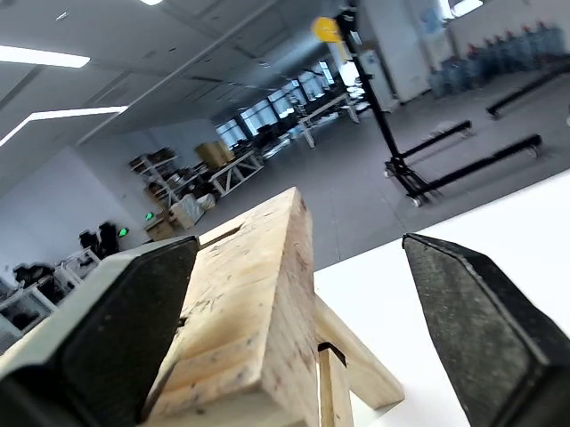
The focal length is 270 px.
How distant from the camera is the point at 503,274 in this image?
6.2cm

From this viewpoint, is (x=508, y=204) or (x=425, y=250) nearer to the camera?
(x=425, y=250)

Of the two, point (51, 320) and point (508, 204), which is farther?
point (508, 204)

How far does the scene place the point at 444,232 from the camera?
1.315ft

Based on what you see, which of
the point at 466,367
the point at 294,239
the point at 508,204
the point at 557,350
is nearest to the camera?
the point at 557,350

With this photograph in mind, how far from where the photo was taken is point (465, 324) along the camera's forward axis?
6.5 centimetres

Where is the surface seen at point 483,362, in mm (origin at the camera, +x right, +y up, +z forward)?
(42, -30, 59)

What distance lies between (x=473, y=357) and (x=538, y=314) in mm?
18

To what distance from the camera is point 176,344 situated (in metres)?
0.085

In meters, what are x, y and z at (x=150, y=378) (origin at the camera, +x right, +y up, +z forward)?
(-0.035, -0.039, 0.069)

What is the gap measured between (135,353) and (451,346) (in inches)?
3.10

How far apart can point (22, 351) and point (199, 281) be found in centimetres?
8.0

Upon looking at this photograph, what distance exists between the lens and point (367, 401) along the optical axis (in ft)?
0.810

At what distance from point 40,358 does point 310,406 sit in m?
0.056

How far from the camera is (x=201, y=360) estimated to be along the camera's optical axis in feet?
0.230

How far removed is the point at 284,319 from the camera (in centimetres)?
7.7

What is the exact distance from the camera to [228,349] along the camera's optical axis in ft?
0.224

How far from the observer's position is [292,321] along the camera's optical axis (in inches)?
3.20

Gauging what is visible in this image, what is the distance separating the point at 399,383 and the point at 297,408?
242mm

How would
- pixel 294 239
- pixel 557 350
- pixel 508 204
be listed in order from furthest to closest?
pixel 508 204
pixel 294 239
pixel 557 350

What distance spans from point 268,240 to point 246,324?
5.4 centimetres

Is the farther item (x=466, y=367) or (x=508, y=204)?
(x=508, y=204)

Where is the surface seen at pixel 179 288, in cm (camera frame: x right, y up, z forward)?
(-3.3, -1.8, 8.0)
